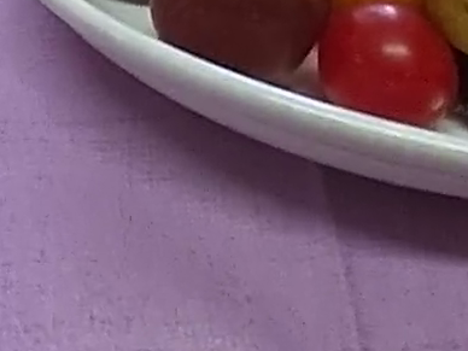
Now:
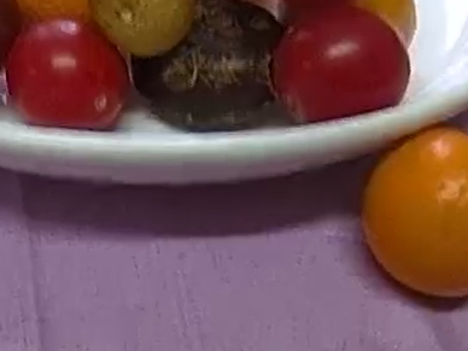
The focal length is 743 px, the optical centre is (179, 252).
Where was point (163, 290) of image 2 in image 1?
out of view
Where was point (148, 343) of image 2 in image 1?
out of view
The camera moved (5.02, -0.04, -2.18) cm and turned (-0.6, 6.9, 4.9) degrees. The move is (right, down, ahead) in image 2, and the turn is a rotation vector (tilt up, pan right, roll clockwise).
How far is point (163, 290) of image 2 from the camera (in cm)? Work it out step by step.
Match in image 1: out of view, so can't triangulate
Estimated depth ≈ 16.8 cm
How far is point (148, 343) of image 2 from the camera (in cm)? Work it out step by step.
Match in image 1: out of view, so can't triangulate
Estimated depth ≈ 16.0 cm
